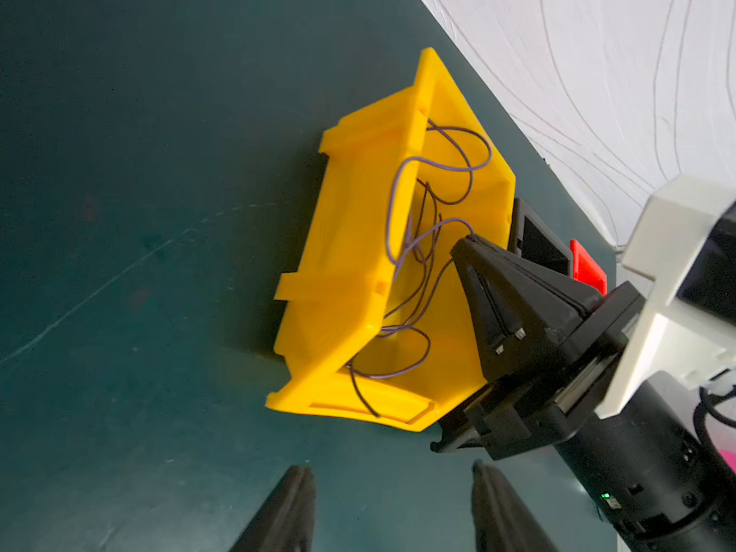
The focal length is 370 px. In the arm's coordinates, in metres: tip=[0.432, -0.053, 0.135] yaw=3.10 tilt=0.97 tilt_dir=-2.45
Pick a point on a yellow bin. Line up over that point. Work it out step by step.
Yellow bin: at (339, 294)
Where the gripper would land: (207, 412)
Offset right in the image ≈ 0.031 m
Offset up in the image ≈ 0.052 m
Image right, in the arm's axes = (cos(yaw), sin(yaw)) = (cos(3.10), sin(3.10)) = (-0.999, 0.042)
Image up, in the arm's axes = (-sin(yaw), cos(yaw)) = (-0.042, -0.999)
Move = offset right · image right + offset up · image up = 0.031 · (-0.999, 0.042) + 0.052 · (-0.042, -0.999) = (-0.033, -0.051) m
Goal = tip + move = (0.432, -0.053) + (-0.033, -0.051) = (0.399, -0.104) m
Length of the move = √((-0.033)² + (-0.051)²) = 0.061 m
Already lined up (within 0.02 m)? 0.061 ≥ 0.02, so no
